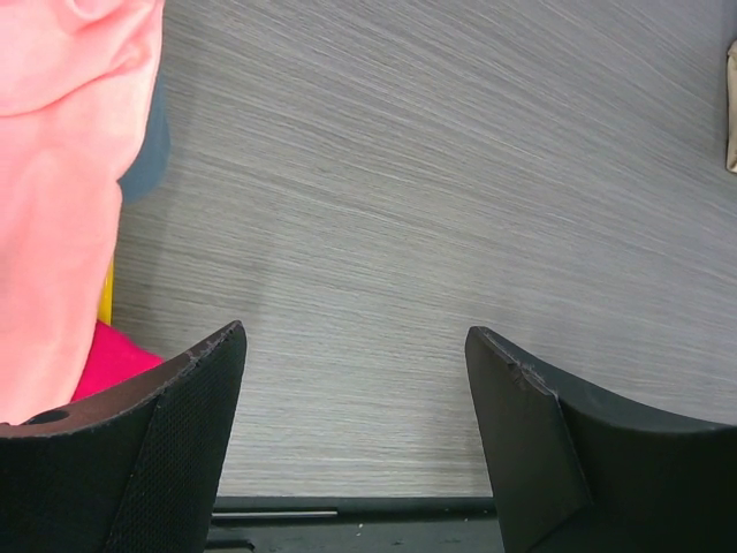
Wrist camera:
Along the viewing direction, how far away is the point at 298,81 (m)? Answer in JSON. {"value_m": 0.340}
Next: the point at 276,304 or the point at 114,517, which is closer to the camera? Answer in JSON. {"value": "point at 114,517"}
In this photo, does the point at 449,322 lie less than 0.7 m from the point the shot was taken from? Answer in JSON. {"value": true}
How far away from the viewer does the point at 279,72 sit (m)? Answer in JSON. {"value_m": 0.333}
Is the point at 164,36 or is the point at 709,501 the farther one from the camera? Answer in JSON. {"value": "point at 164,36"}
